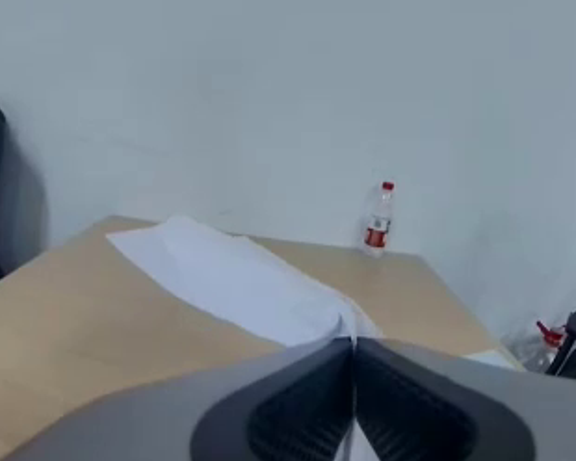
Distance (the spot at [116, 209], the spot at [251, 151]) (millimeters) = 467
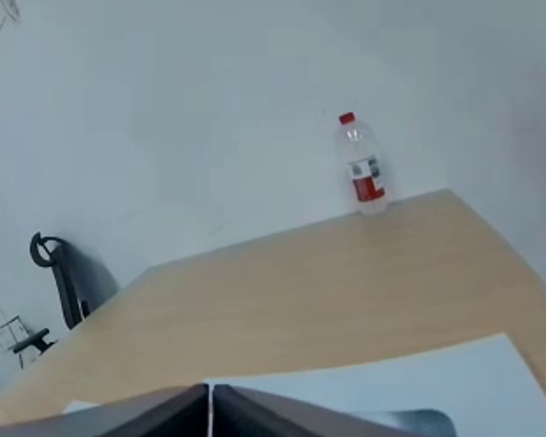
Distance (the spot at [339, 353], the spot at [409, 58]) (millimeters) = 605
